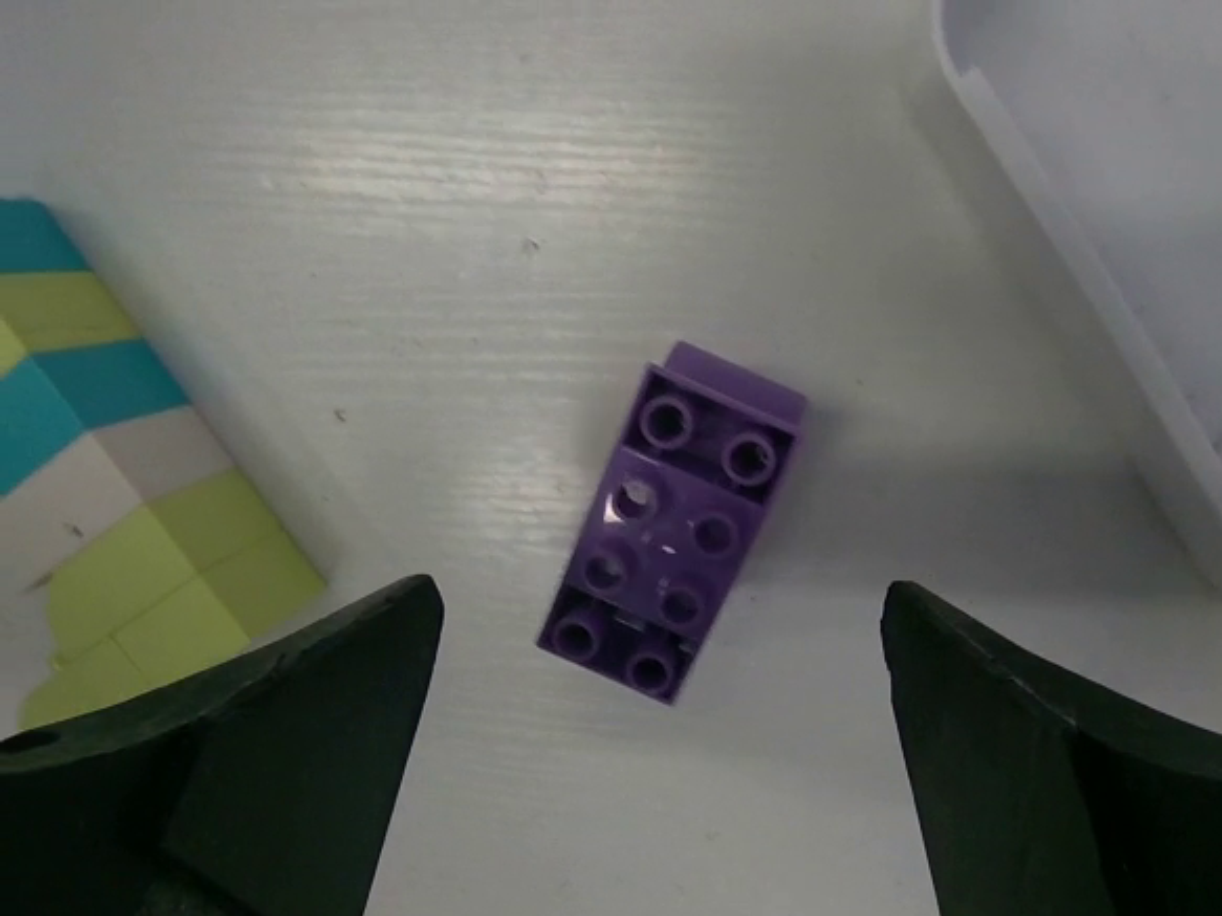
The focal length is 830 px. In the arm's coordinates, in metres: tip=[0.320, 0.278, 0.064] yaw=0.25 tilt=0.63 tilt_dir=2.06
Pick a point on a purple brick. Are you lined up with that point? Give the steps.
Purple brick: at (675, 525)
Where the gripper would land if lowered vertically: (668, 582)
Offset right in the image ≈ 0.001 m
Offset up in the image ≈ 0.011 m
Image right, in the arm's axes = (cos(yaw), sin(yaw)) = (cos(0.25), sin(0.25)) = (0.969, 0.247)
Image up, in the arm's axes = (-sin(yaw), cos(yaw)) = (-0.247, 0.969)
Move = offset right × image right + offset up × image up = 0.001 × (0.969, 0.247) + 0.011 × (-0.247, 0.969) = (-0.002, 0.011) m
Target = tip + move = (0.320, 0.278) + (-0.002, 0.011) = (0.318, 0.289) m
Distance to move = √((-0.002)² + 0.011²) = 0.011 m
Lined up (within 0.02 m)? 0.011 < 0.02, so yes
